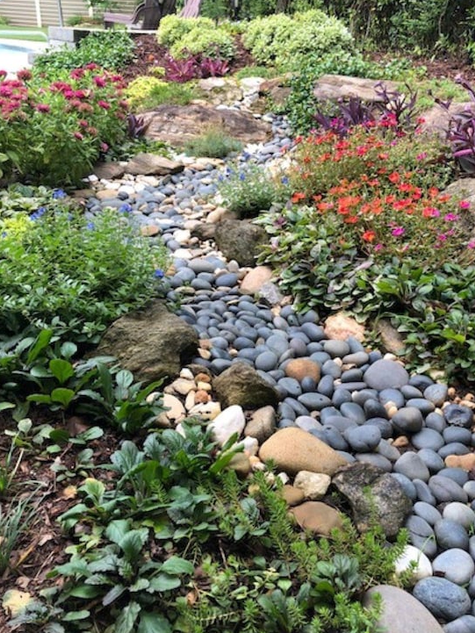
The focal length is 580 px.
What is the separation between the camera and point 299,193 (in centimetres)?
381

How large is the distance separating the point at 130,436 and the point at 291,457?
0.62m

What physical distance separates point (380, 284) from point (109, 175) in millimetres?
3087

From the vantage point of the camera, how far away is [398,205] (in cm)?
330

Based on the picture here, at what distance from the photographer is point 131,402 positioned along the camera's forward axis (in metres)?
2.22

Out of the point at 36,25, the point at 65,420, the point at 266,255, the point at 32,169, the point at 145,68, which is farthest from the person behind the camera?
the point at 36,25

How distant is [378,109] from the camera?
214 inches

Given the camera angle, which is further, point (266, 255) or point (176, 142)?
point (176, 142)

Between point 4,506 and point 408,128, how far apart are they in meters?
4.24

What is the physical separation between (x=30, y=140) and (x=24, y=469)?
3046mm

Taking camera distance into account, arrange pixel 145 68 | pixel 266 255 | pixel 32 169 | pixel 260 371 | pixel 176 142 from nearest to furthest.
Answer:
pixel 260 371 → pixel 266 255 → pixel 32 169 → pixel 176 142 → pixel 145 68

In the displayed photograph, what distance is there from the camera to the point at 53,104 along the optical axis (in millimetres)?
4591

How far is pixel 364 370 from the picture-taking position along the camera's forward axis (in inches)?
109

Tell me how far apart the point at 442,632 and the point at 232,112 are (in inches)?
233

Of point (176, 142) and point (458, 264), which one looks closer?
point (458, 264)

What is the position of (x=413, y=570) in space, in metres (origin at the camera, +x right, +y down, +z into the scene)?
(0.54, 0.78, 1.79)

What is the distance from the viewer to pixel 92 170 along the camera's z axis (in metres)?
5.15

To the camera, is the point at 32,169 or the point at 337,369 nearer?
the point at 337,369

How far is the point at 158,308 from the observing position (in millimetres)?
2871

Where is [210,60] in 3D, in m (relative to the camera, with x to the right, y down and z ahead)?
(-0.41, -3.91, 8.83)

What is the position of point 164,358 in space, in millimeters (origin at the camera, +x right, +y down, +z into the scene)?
(-319, 184, 2562)

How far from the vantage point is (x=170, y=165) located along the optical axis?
5302 mm

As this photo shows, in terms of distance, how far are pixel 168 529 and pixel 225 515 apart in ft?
0.62
